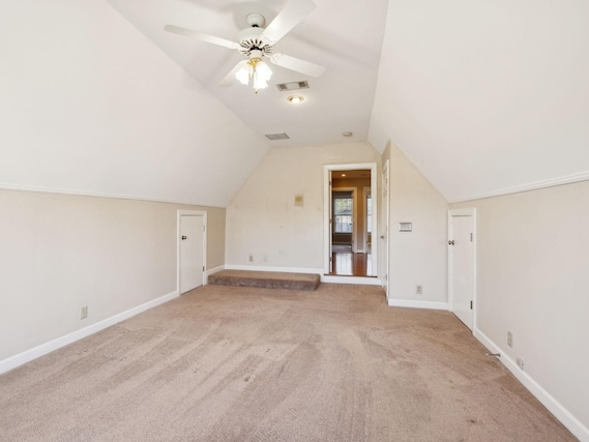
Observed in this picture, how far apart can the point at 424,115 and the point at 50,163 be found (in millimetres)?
3241

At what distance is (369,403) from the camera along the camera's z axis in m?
1.93

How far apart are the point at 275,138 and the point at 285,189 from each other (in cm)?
106

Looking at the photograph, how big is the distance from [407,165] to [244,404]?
11.3 feet

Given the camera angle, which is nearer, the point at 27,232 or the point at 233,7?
the point at 233,7

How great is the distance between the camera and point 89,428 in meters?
1.62

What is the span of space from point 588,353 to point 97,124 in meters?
3.62

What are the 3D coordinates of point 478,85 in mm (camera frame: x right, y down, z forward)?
(1119, -828, 1831)

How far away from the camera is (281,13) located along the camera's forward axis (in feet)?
5.09

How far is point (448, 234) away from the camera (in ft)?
12.6

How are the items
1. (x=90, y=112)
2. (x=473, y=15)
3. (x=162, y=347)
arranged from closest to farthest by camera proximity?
1. (x=473, y=15)
2. (x=90, y=112)
3. (x=162, y=347)

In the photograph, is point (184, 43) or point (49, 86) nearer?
point (49, 86)

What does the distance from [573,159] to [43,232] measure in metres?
3.77

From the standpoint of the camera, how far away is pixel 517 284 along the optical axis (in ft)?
7.58

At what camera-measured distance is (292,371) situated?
231 cm

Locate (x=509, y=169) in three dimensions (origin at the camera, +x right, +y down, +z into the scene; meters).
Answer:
(1.55, -0.37, 2.17)

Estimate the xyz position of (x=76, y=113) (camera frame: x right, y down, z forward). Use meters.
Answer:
(-1.68, -0.83, 2.15)

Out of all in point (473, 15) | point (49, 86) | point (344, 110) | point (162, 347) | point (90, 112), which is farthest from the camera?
point (344, 110)

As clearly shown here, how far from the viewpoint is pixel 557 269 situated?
1866 mm

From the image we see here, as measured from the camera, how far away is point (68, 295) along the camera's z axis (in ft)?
8.68

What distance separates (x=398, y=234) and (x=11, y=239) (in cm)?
411

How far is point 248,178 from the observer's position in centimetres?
577

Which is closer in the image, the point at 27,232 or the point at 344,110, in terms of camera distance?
the point at 27,232
